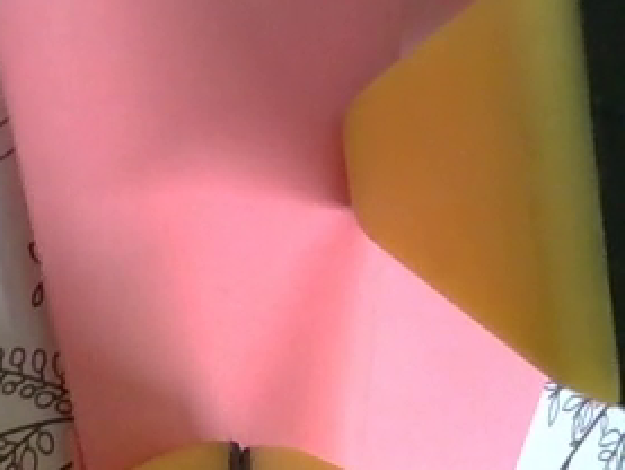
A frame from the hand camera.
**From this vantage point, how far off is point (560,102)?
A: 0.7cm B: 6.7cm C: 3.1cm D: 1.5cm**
B: 6.7cm

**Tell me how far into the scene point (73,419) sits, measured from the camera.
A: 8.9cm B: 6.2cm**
A: 8.9cm

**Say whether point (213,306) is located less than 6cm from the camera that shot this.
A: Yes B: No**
B: No

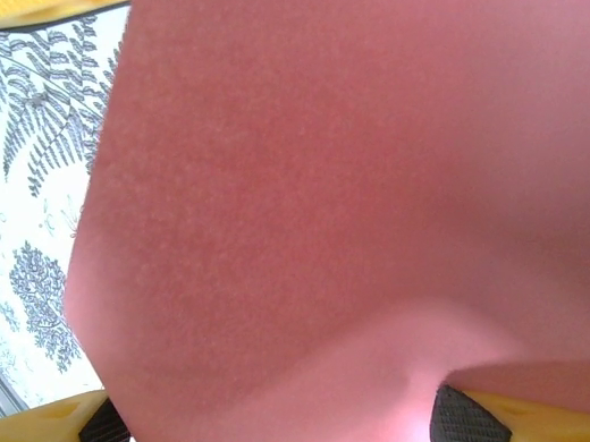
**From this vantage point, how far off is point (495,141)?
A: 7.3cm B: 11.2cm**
A: 7.3cm

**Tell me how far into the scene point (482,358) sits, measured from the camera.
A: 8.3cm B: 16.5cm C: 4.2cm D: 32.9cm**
A: 8.3cm

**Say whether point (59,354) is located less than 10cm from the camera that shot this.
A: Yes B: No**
B: No

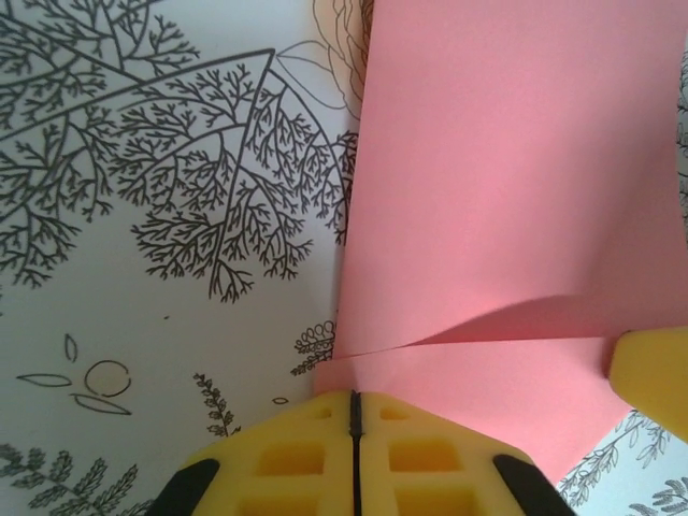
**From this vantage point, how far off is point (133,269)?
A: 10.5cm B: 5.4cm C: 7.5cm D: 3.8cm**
C: 7.5cm

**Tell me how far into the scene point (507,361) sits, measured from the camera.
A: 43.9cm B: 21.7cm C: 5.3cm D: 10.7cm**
D: 10.7cm

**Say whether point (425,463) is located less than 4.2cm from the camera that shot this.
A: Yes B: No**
B: No

